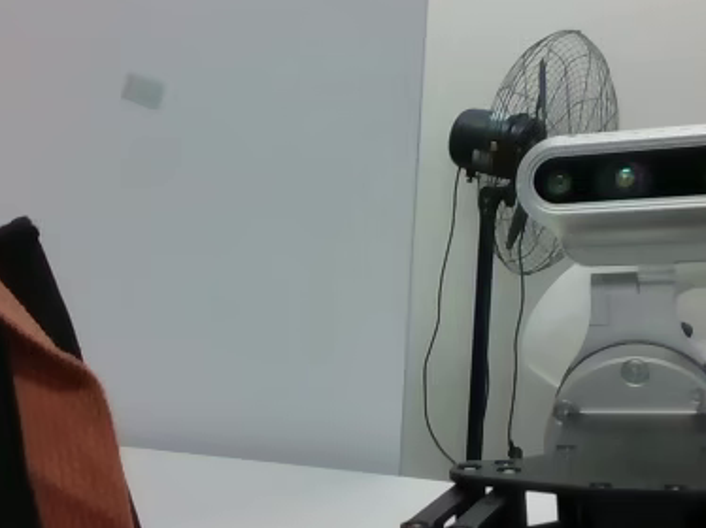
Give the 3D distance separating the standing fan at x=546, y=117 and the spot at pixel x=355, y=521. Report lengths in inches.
About 76.3in, straight-line.
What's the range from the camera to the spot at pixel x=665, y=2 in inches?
Roughly 96.2in.
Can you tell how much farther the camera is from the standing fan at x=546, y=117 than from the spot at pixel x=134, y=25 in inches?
My estimate is 67.4in.
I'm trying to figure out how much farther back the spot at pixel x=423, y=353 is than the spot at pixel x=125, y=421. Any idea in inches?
Something like 75.2in.
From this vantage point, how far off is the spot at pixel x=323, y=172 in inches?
The spot at pixel x=323, y=172 sits about 32.2in away.
